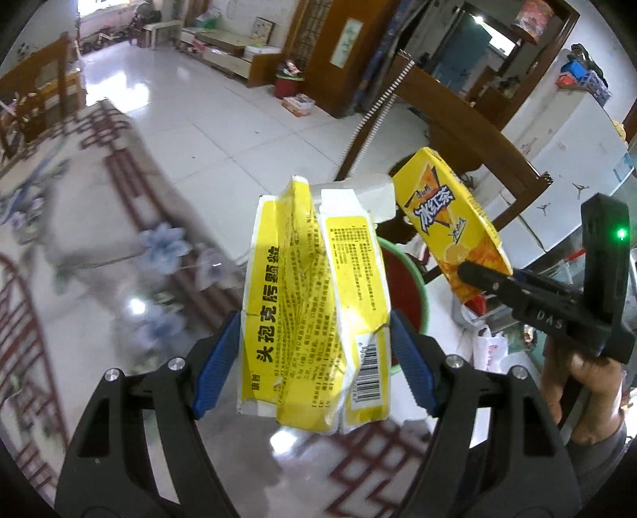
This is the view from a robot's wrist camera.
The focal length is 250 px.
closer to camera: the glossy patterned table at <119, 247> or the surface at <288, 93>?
the glossy patterned table at <119, 247>

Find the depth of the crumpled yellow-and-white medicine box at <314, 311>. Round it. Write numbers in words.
four inches

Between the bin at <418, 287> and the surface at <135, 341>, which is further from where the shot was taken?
the bin at <418, 287>

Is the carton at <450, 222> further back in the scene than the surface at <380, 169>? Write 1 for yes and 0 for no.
0

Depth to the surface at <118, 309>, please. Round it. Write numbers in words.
seven inches

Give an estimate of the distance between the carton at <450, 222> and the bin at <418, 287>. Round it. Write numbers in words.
ten inches

